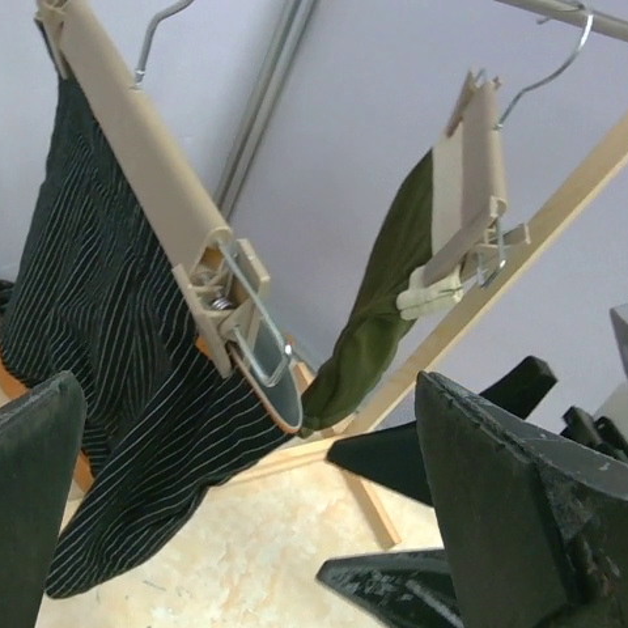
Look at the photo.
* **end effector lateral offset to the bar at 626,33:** Right: 223 millimetres
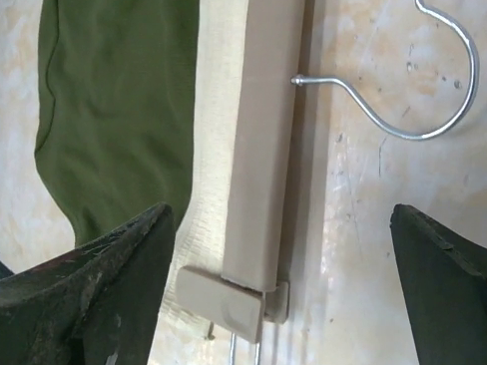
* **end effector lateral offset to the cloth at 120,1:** Left: 113 millimetres
